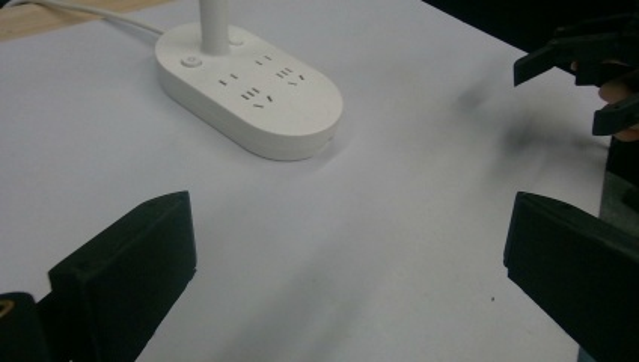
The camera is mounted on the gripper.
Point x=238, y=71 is 31 millimeters above the table.
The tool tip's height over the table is 113 millimeters.
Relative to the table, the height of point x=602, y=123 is 89 millimeters.
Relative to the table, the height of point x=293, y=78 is 31 millimeters.
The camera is 203 millimeters above the table.
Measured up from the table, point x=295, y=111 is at 30 millimeters.
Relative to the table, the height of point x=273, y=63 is 31 millimeters.
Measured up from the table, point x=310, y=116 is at 31 millimeters.
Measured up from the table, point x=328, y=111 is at 30 millimeters.
